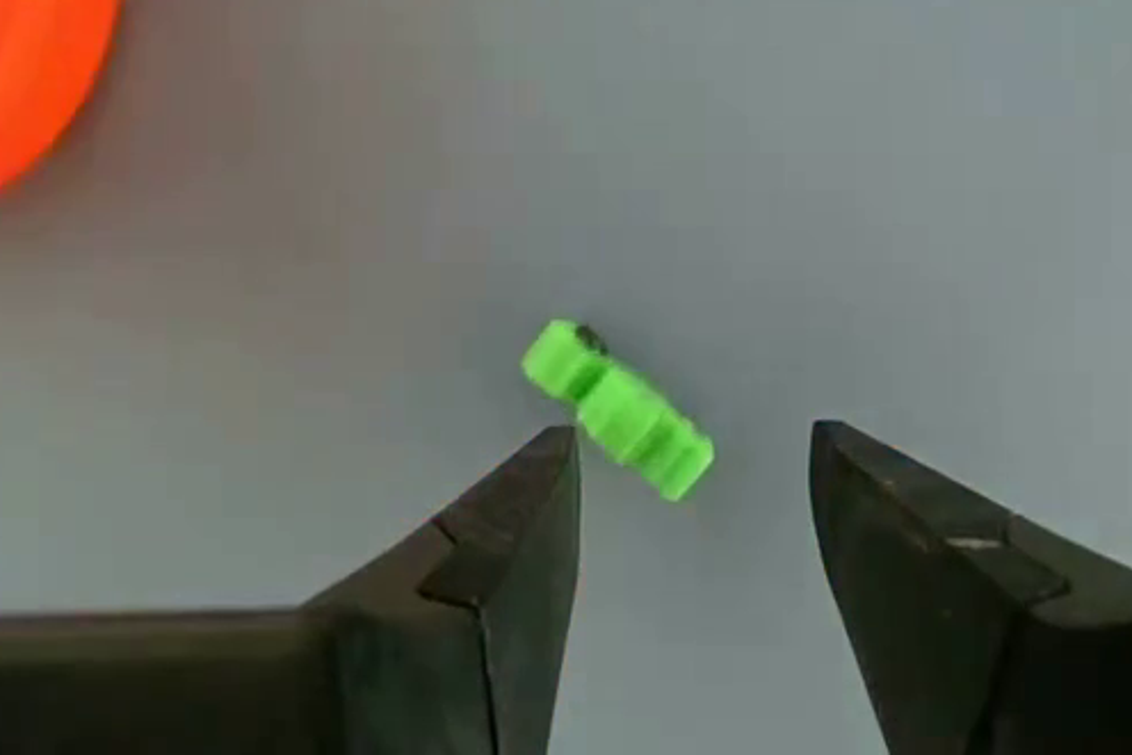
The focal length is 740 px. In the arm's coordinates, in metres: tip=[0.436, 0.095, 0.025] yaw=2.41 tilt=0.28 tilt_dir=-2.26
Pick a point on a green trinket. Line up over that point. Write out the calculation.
Green trinket: at (617, 411)
Going straight down, the gripper lands at: (684, 450)
Error right in the image ≈ -0.011 m
Error up in the image ≈ 0.006 m
Image right, in the arm's axes = (cos(yaw), sin(yaw)) = (cos(2.41), sin(2.41)) = (-0.744, 0.668)
Image up, in the arm's axes = (-sin(yaw), cos(yaw)) = (-0.668, -0.744)
Move = error right * image right + error up * image up = -0.011 * (-0.744, 0.668) + 0.006 * (-0.668, -0.744) = (0.004, -0.012) m
New position = tip + move = (0.436, 0.095) + (0.004, -0.012) = (0.440, 0.083) m
Length of the move = sqrt(0.004^2 + (-0.012)^2) = 0.013 m
Lined up before moving (within 0.02 m)? 0.013 < 0.02, so yes
